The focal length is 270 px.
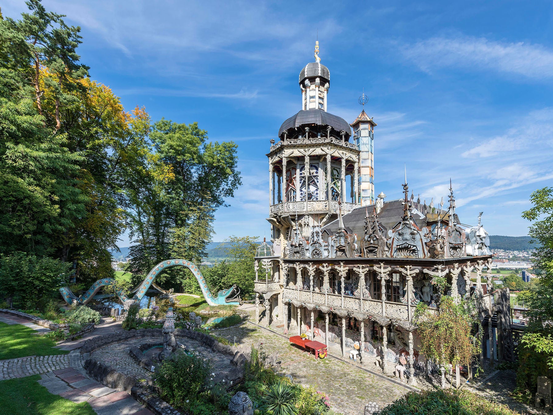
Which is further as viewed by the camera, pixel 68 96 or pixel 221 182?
pixel 221 182

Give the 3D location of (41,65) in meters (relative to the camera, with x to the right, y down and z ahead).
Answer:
(-21.98, -13.34, 26.60)

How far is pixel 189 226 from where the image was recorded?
120 ft

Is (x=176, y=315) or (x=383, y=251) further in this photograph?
(x=176, y=315)

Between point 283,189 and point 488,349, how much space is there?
19.6 meters

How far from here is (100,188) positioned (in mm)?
31254

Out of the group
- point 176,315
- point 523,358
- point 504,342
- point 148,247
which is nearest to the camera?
point 523,358

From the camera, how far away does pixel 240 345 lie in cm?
2000

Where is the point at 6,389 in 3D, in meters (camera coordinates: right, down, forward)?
(-9.51, 6.42, 10.10)

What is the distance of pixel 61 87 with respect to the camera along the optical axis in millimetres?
27572

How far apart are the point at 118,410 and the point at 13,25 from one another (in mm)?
30674

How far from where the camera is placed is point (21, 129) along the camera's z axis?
2275 cm

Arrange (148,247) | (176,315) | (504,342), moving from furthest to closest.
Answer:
(148,247)
(176,315)
(504,342)

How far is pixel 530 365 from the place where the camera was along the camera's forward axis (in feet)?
40.8

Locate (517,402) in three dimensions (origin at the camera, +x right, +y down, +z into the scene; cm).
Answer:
(1095, 885, 1191)

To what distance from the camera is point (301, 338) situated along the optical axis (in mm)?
19751

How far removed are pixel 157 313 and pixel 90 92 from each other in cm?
2483

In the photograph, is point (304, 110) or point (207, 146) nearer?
point (304, 110)

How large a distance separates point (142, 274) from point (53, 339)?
19.9m

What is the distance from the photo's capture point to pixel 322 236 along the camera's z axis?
75.2ft

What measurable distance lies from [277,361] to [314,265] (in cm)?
717

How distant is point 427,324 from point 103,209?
32.2m

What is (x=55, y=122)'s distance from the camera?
1134 inches
